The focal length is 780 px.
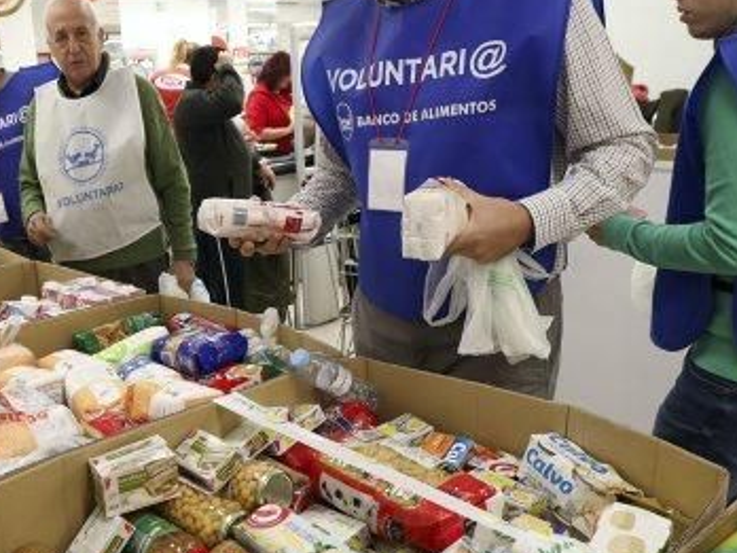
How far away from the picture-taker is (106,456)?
4.12ft

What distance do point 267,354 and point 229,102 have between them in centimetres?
255

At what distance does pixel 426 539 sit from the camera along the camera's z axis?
3.87 ft

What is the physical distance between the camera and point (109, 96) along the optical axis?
106 inches

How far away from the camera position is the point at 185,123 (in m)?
4.02

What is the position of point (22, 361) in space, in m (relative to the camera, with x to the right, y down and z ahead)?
(-0.82, 0.20, 1.74)

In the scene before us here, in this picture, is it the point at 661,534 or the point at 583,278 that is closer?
the point at 661,534

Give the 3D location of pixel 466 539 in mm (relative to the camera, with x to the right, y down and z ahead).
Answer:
(130, 373, 1153)

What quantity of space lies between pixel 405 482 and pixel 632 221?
80cm

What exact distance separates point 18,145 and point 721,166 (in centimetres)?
239

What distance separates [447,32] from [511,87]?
0.17 m

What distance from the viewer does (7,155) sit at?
2.91 metres

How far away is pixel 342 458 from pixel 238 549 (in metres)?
0.23

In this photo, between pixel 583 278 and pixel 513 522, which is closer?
pixel 513 522

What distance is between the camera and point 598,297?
3387 mm

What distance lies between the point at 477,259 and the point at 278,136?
465 centimetres

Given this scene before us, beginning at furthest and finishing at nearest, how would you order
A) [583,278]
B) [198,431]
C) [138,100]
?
[583,278] > [138,100] > [198,431]

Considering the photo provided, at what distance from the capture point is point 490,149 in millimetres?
1600

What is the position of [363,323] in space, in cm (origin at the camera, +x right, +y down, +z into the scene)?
(-3, 11, 193)

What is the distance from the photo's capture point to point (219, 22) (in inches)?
536

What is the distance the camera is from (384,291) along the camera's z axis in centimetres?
179

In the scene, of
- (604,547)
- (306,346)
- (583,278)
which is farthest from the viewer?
(583,278)
